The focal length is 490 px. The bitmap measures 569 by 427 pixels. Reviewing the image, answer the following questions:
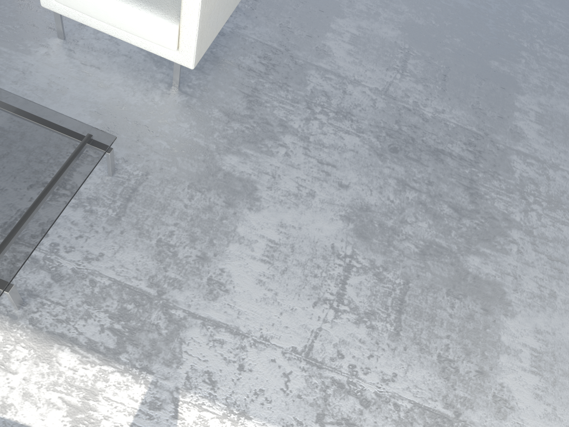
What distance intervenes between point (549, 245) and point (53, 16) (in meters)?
2.69

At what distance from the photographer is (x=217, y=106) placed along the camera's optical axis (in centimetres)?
238

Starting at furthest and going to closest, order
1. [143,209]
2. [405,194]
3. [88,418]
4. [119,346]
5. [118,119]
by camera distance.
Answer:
[405,194], [118,119], [143,209], [119,346], [88,418]

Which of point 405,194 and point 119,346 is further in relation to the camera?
point 405,194

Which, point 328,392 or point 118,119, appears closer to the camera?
point 328,392

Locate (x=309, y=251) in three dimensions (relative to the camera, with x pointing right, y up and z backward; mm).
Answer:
(104, -158, -2075)

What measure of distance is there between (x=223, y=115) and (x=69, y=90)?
0.69 metres

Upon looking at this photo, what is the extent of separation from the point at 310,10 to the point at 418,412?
2.29 m

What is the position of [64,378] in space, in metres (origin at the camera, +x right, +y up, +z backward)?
(-0.72, -0.54, -1.60)

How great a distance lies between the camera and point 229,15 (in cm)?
248

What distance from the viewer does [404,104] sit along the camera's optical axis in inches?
107

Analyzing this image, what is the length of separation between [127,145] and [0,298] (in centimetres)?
80

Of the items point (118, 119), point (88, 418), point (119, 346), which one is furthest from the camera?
point (118, 119)

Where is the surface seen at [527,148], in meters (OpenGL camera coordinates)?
(1.36, 0.37, -2.76)

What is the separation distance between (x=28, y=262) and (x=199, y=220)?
0.64 m

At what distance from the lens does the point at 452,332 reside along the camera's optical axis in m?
2.03

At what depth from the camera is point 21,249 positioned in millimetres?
1597

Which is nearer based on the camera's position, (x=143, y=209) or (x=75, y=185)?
(x=75, y=185)

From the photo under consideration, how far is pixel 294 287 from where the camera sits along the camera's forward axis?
6.46 feet

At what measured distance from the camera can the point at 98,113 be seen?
2.19 m

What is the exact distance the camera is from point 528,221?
97.1 inches

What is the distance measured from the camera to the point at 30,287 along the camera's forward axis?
1726 millimetres

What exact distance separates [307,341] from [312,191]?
70 centimetres
